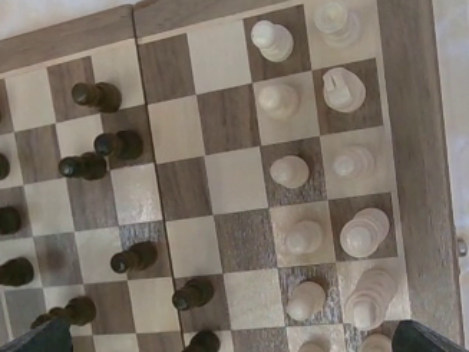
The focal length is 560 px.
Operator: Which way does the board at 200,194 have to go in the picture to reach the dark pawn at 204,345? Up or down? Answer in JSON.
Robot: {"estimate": "down"}
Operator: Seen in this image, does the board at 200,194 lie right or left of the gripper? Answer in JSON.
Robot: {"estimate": "left"}
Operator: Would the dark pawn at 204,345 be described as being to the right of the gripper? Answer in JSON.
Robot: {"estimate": false}
